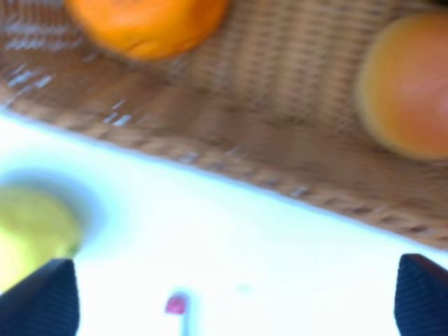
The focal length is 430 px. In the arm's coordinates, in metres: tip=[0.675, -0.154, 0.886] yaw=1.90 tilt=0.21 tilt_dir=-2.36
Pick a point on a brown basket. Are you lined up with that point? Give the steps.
Brown basket: at (255, 108)
Where the gripper would land: (243, 167)
Offset right in the picture ≈ 0.007 m
Offset up in the picture ≈ 0.037 m
Picture right, in the arm's axes = (cos(yaw), sin(yaw)) = (cos(1.90), sin(1.90)) = (-0.323, 0.946)
Picture up, in the arm's axes = (-sin(yaw), cos(yaw)) = (-0.946, -0.323)
Move = offset right * picture right + offset up * picture up = 0.007 * (-0.323, 0.946) + 0.037 * (-0.946, -0.323) = (-0.037, -0.005) m
Target = tip + move = (0.675, -0.154) + (-0.037, -0.005) = (0.638, -0.159) m
Distance to move = sqrt((-0.037)^2 + (-0.005)^2) = 0.037 m
Lined up (within 0.02 m)? 0.037 >= 0.02, so no
